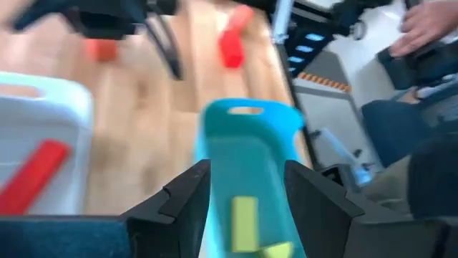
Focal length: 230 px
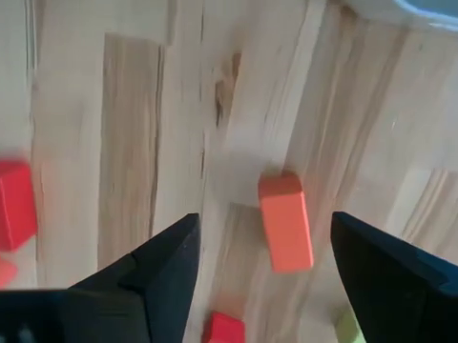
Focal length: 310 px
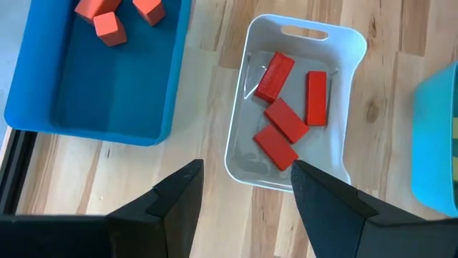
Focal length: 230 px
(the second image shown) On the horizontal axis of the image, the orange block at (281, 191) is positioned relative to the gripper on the right.
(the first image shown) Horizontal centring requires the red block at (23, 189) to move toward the right.
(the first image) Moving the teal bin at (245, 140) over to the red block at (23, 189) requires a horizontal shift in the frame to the left.
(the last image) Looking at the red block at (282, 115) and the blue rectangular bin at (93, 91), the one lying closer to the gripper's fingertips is the red block.
